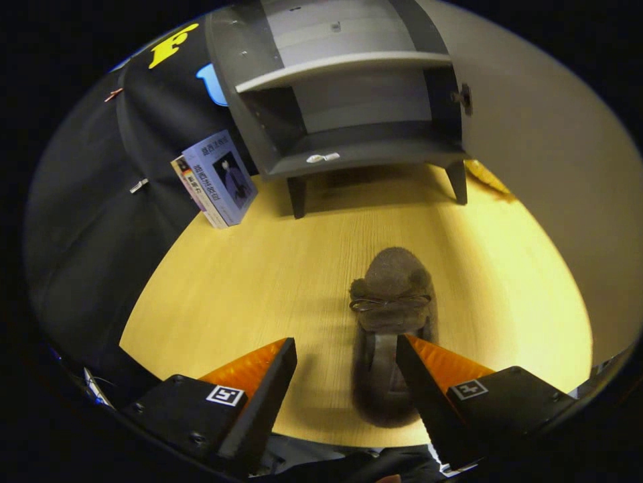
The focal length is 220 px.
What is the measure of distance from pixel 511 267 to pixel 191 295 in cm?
56.1

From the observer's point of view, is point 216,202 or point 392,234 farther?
point 216,202

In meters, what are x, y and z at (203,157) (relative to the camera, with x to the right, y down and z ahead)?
(-0.255, -0.205, 0.387)

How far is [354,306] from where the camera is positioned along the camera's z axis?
0.248 metres

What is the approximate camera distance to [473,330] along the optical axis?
0.185 metres

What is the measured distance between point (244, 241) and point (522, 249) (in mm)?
533

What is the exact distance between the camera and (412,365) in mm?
107

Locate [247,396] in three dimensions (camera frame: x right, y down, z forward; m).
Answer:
(-0.037, 0.079, 0.072)

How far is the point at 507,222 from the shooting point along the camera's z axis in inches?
11.40

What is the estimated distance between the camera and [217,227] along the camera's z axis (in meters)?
0.538

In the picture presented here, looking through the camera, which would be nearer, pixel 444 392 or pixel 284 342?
pixel 444 392

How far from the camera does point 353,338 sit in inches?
9.02

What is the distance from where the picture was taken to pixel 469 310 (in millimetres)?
206

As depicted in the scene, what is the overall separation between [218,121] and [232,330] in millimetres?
727

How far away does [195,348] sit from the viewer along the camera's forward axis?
0.271 meters

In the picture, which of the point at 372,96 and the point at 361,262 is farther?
the point at 372,96

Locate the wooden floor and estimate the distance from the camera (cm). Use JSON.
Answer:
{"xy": [232, 282], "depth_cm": 37.3}

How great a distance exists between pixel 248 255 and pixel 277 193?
255mm
